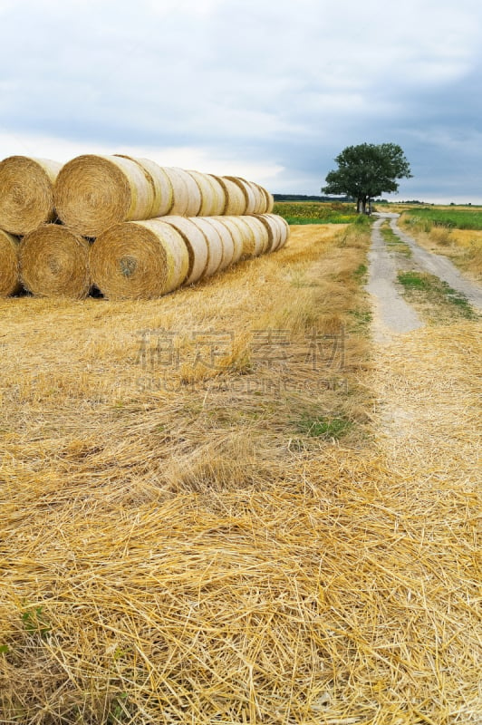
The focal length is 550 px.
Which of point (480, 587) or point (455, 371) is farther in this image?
point (455, 371)

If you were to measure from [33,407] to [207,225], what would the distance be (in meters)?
8.05

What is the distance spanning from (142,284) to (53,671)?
7.99 metres

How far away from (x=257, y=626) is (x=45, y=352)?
4817mm

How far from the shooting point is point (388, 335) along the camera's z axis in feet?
25.2

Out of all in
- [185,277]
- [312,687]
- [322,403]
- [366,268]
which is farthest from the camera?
[366,268]

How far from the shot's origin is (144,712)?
1918mm

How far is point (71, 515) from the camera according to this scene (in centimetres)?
314

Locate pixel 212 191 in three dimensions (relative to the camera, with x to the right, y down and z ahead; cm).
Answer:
(-73, -438, 1397)

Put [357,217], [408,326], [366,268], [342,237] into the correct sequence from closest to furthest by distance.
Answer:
[408,326] < [366,268] < [342,237] < [357,217]

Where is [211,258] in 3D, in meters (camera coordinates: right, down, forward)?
(-0.62, -2.18, 11.45)

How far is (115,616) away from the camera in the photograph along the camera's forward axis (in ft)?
7.70

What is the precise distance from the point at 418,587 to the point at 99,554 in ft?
5.14

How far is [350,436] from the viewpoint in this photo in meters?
4.18

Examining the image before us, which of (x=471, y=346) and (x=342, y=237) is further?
(x=342, y=237)

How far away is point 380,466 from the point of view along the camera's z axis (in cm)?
375

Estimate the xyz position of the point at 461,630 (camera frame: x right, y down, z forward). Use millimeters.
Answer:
(953, 1156, 2354)

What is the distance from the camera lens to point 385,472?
145 inches

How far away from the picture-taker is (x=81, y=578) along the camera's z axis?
257 centimetres

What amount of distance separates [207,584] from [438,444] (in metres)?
2.34

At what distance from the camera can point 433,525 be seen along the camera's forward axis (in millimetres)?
3131

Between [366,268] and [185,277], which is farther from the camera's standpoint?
[366,268]

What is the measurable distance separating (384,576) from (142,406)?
2.59m
